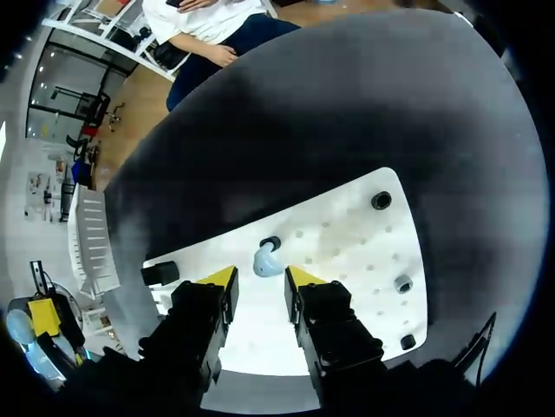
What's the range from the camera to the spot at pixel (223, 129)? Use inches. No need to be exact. Estimated at 6 inches.
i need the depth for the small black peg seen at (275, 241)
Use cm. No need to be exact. About 12 centimetres.
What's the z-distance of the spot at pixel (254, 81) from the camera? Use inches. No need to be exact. Depth: 6 inches.
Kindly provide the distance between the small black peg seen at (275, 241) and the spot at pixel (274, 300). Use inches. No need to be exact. Looks like 2 inches.
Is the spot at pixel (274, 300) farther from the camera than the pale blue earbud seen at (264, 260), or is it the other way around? The spot at pixel (274, 300) lies farther out.
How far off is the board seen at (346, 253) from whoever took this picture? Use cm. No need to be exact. The camera is 11 centimetres from the board seen at (346, 253).
